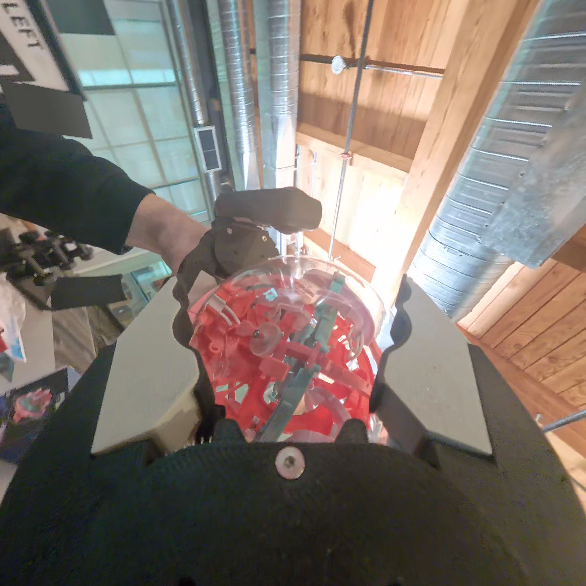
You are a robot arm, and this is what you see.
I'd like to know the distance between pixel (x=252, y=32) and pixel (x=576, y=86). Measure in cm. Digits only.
343.4
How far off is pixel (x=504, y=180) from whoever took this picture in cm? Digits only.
108.0
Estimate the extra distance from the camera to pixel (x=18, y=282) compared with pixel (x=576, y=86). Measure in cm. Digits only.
21.5
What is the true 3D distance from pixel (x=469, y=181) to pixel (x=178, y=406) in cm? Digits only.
153.9
